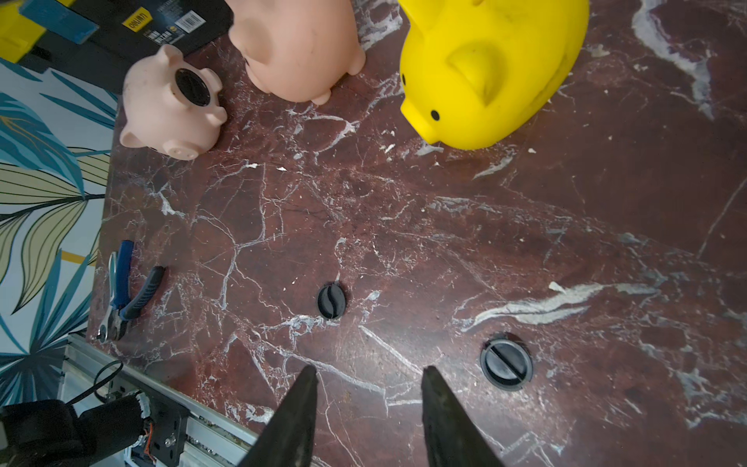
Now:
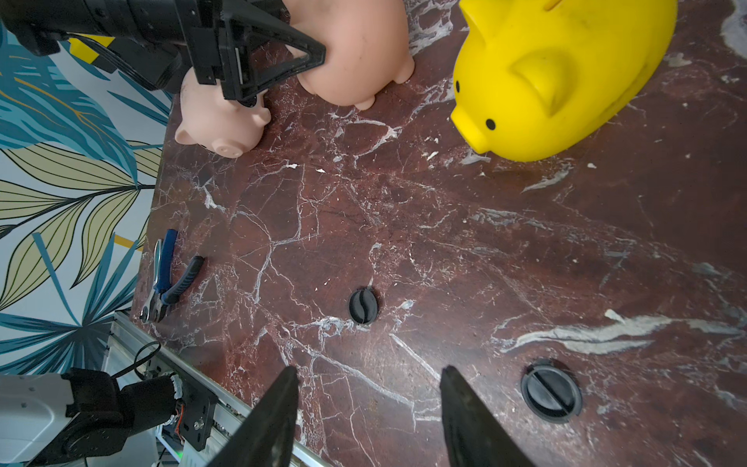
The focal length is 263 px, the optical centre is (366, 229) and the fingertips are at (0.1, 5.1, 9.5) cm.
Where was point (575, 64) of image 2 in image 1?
[503, 56]
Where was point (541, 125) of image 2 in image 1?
[479, 115]
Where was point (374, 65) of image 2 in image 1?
[326, 59]
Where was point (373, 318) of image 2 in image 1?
[342, 312]
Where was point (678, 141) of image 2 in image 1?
[602, 124]
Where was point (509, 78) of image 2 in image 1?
[447, 70]
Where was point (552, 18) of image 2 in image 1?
[480, 12]
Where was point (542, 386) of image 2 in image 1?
[499, 359]
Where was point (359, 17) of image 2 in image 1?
[307, 10]
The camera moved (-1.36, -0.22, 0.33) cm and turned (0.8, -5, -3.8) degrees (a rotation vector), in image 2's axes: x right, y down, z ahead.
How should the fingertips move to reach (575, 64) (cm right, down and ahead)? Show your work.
In image 1: (503, 56)
Lens distortion: small
Without the rotation = (503, 56) rotated by (-0.8, 5, 3.8) degrees = (544, 63)
Parallax in x = 544 - 575 = -31 px
Pixels from centre = 544 - 366 = 178 px
Depth = (focal length × move right - pixels from centre × move ahead) / parallax = (263 × (-1.36) - 178 × 0.33) / (-31) = (-357.68 - 58.74) / (-31) = -416.42 / (-31) = 13.4 cm
Right of the camera ≈ 10.7 cm
Down from the camera ≈ -7.8 cm
From the fingertips = (right, down, depth) - fingertips = (10.7, -7.8, 13.4) - (0.1, 5.1, 9.5) = (10.6, -12.9, 3.9) cm
Between the fingers? no
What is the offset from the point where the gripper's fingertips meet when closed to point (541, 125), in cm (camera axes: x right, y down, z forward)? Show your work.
In image 1: (479, 115)
Lens distortion: small
Without the rotation = (479, 115) rotated by (-0.8, 5, 3.8) degrees = (514, 123)
Parallax in x = 514 - 541 = -27 px
Pixels from centre = 514 - 366 = 148 px
Depth = (focal length × move right - pixels from centre × move ahead) / parallax = (263 × (-1.36) - 148 × 0.33) / (-27) = (-357.68 - 48.84) / (-27) = -406.52 / (-27) = 15.1 cm
Right of the camera ≈ 10.1 cm
Down from the camera ≈ -5.6 cm
From the fingertips = (right, down, depth) - fingertips = (10.1, -5.6, 15.1) - (0.1, 5.1, 9.5) = (10.0, -10.7, 5.6) cm
Between the fingers? no
